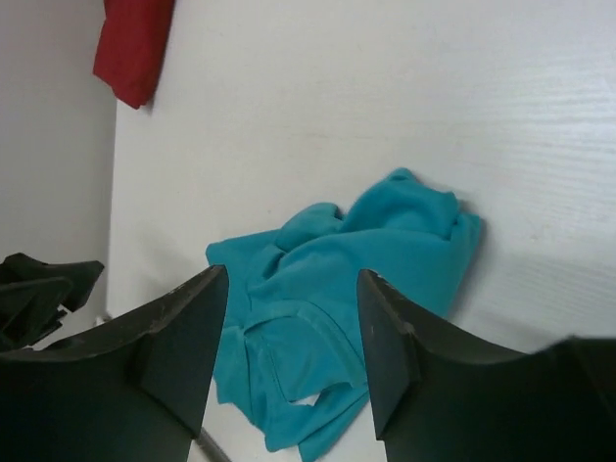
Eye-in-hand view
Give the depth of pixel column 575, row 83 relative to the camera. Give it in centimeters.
Approx. 20.8 centimeters

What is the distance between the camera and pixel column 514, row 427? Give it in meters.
Approx. 0.044 meters

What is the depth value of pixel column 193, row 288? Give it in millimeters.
Approx. 116 millimeters

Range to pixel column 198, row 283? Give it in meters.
Approx. 0.123 meters

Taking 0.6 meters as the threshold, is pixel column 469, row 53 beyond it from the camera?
No

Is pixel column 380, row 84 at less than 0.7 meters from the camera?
Yes

